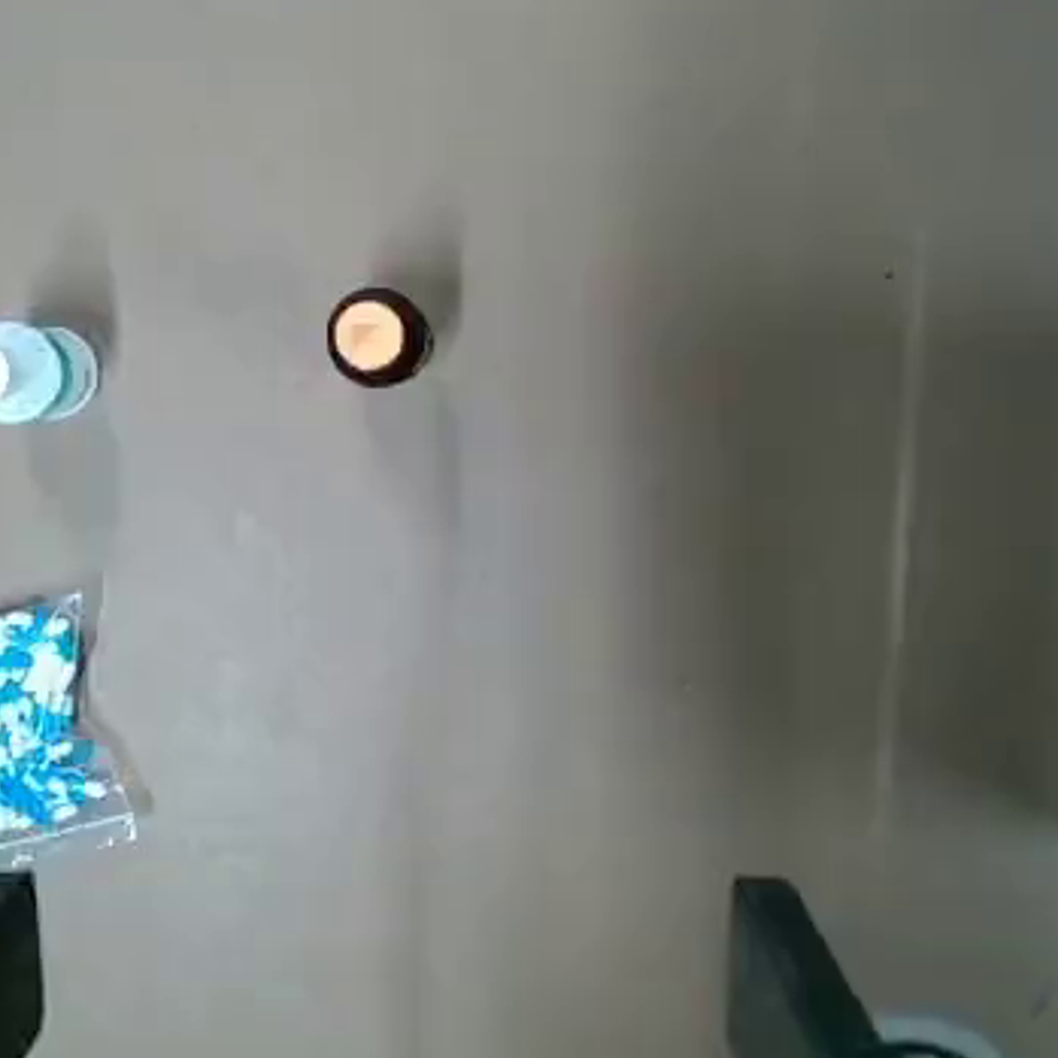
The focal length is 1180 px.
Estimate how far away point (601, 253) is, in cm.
58.6
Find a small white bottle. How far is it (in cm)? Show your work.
Pixel: (19, 374)
Edge pixels: (21, 322), (21, 422)
Size in pixels = 422 - 322 = 100 px
Actual size: about 4.5 cm
Depth = focal length * actual size / size in pixels = 1180 * 4.5 / 100 = 53.1 cm
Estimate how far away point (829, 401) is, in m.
0.592
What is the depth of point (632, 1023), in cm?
63.0
